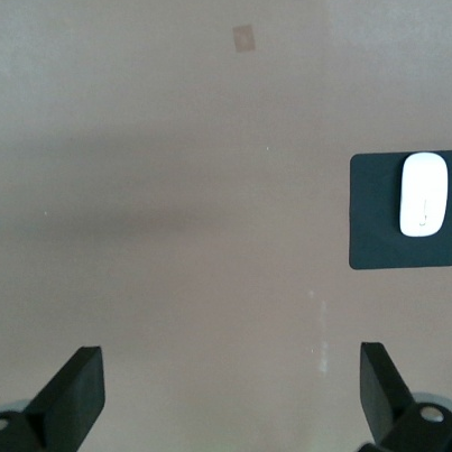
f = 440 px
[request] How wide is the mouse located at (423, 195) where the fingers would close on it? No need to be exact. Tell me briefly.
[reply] Width-wise, the mouse located at (423, 195) comes in at 0.06 meters.
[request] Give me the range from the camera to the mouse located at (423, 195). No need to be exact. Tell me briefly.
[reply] The distance between the lens and the mouse located at (423, 195) is 0.56 meters.
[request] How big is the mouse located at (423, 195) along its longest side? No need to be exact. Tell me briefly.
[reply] The span of the mouse located at (423, 195) along its longest direction is 0.11 meters.
